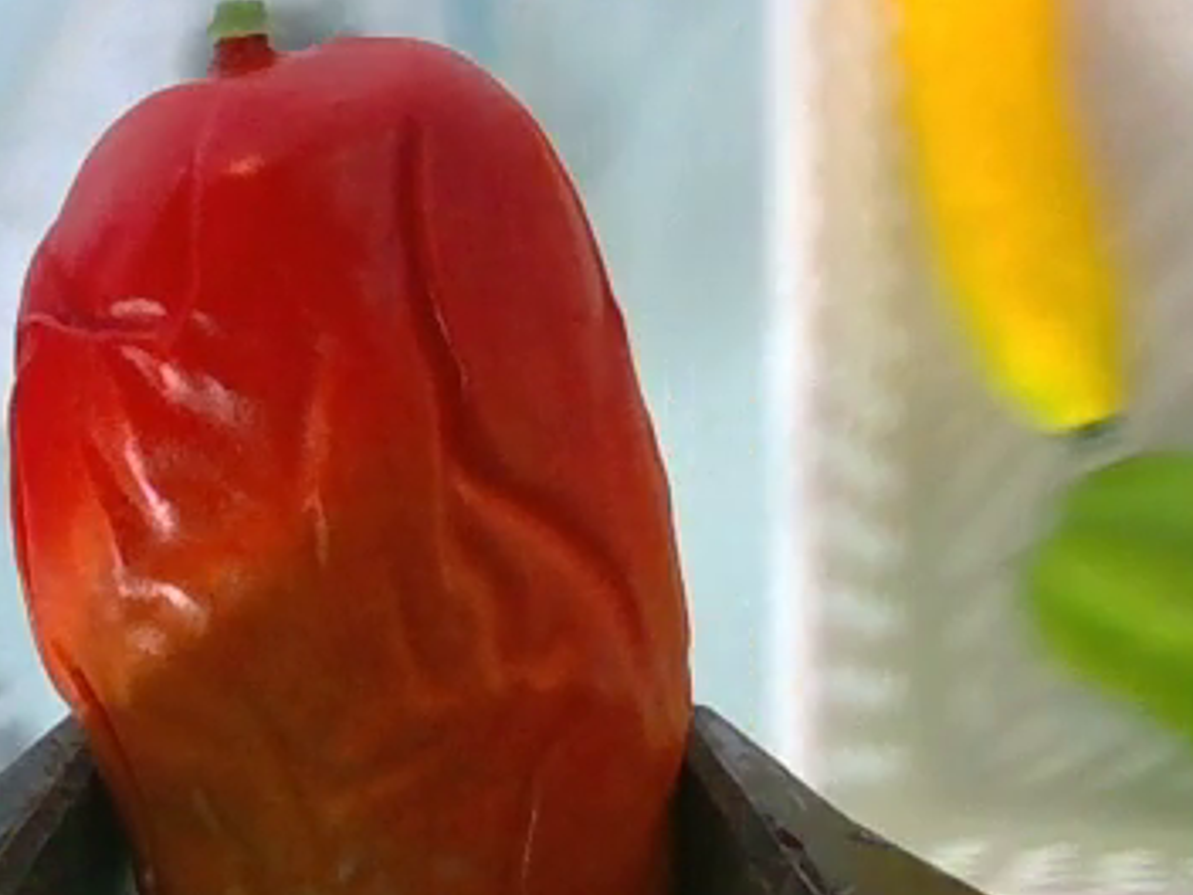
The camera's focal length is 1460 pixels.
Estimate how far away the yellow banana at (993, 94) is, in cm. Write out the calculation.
True size ≈ 3.3 cm
Edges: (902, 107), (1070, 84)
Size in the image = sqrt((1070 - 902)^2 + (107 - 84)^2) = 170 px
Distance = focal length * true size / size in the image = 1460 * 3.3 / 170 = 28.3 cm
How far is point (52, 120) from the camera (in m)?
0.47
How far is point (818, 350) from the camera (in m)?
0.26
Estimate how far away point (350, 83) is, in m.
0.11
